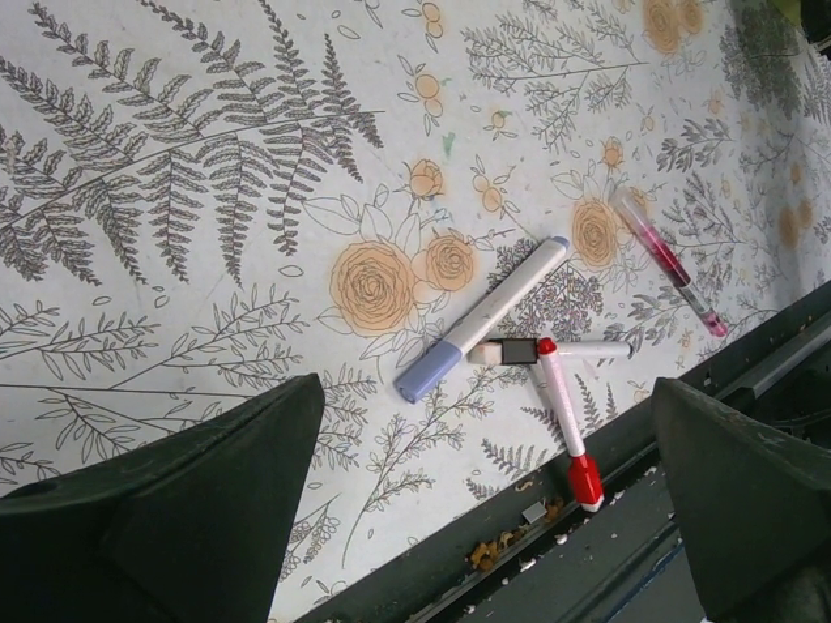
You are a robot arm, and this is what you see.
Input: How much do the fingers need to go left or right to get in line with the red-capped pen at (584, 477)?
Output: right 5.3 cm
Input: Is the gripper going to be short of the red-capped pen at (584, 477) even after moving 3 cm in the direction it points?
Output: yep
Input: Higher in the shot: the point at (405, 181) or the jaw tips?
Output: the point at (405, 181)
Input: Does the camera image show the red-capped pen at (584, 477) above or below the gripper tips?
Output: below
